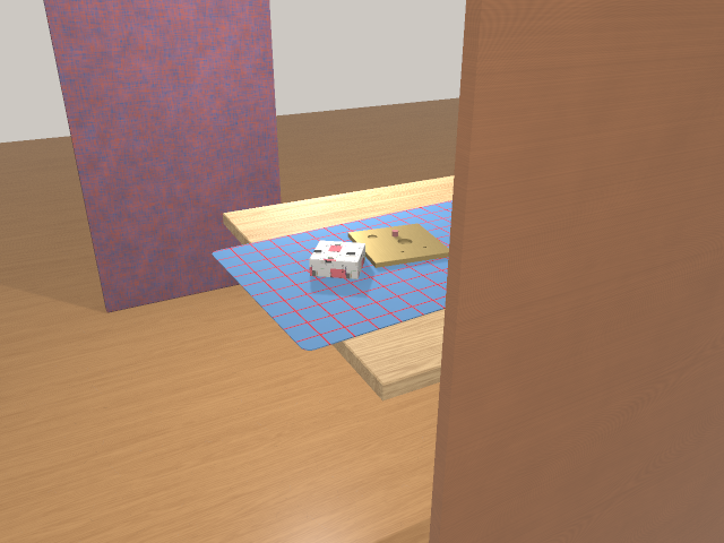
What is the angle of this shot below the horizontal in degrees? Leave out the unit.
26
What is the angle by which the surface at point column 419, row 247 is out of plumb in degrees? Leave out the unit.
90
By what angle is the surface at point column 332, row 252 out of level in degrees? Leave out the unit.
0
